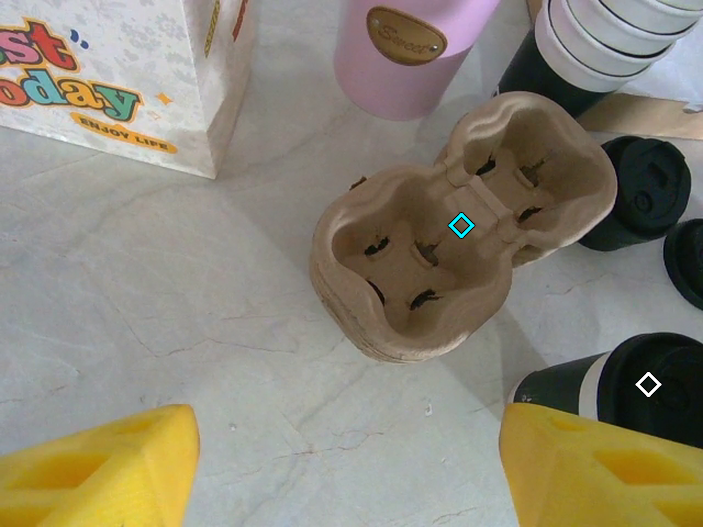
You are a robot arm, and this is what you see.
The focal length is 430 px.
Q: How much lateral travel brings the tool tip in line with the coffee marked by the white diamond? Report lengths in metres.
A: 0.143 to the right
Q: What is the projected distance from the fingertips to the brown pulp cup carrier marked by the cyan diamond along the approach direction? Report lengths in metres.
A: 0.181
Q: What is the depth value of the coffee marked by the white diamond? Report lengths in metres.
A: 0.202
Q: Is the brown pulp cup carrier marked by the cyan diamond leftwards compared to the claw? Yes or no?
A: no
